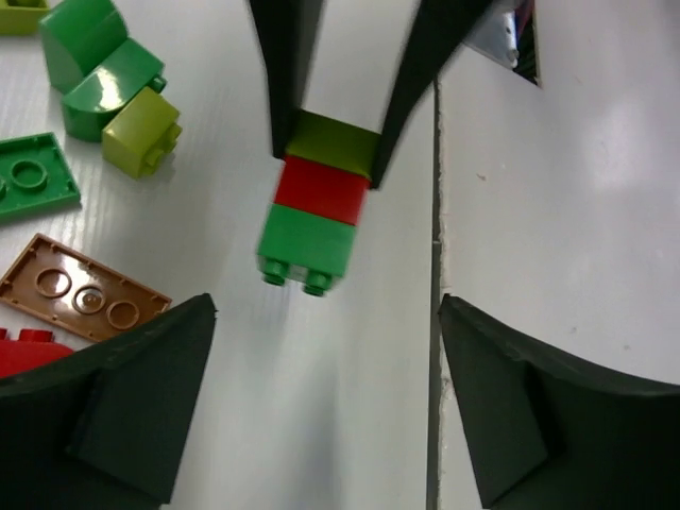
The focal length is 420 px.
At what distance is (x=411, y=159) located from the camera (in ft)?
1.02

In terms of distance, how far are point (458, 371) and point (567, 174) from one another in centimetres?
34.4

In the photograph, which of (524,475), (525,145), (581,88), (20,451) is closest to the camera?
(20,451)

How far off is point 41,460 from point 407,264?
244mm

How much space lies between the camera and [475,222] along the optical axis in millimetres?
328

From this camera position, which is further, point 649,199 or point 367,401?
point 649,199

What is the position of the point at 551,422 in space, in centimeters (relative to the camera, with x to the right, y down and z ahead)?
(3.8, 3.0, 7.5)

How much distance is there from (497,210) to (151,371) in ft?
0.99

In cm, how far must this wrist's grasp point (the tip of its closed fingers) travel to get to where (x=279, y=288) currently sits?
9.7

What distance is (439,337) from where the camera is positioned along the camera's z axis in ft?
0.96

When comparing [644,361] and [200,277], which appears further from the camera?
[644,361]

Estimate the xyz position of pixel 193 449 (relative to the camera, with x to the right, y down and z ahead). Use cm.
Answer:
(-7.4, 9.6, 20.4)

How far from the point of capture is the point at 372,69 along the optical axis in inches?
12.20

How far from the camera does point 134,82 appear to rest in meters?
0.19

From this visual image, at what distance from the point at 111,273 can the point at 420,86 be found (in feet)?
0.53

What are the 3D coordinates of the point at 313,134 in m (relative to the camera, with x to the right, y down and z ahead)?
(-0.011, -0.044, 0.153)

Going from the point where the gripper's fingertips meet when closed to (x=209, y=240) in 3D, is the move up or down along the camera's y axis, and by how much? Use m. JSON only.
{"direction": "up", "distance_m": 0.027}

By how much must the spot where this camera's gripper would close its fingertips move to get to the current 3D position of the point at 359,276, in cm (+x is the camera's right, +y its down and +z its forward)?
(1.7, -0.5, 12.1)

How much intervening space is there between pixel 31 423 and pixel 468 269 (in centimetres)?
28.7

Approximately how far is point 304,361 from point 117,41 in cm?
18.7

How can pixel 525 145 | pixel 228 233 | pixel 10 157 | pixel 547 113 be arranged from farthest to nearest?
pixel 547 113 > pixel 525 145 > pixel 228 233 > pixel 10 157

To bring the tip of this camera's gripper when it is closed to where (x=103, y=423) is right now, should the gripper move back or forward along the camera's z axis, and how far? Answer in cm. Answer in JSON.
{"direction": "back", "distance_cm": 6.3}

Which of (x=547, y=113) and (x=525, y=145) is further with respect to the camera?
(x=547, y=113)

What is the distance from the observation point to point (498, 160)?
356 millimetres

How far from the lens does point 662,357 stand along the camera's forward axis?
42.8 centimetres

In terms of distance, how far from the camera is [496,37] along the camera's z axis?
1.273 feet

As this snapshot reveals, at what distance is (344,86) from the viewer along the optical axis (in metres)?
0.29
